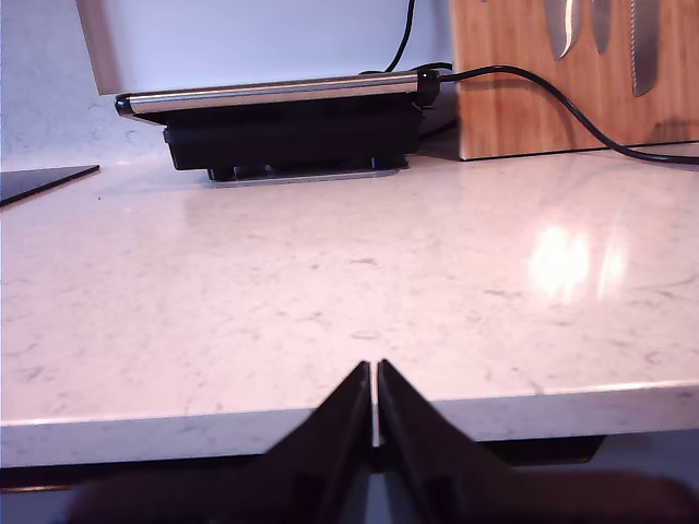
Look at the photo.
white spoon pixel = no white spoon in this image
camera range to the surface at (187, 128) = 50cm
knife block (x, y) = (568, 82)
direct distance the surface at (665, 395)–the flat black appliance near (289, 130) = 43cm
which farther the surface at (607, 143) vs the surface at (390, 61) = the surface at (390, 61)
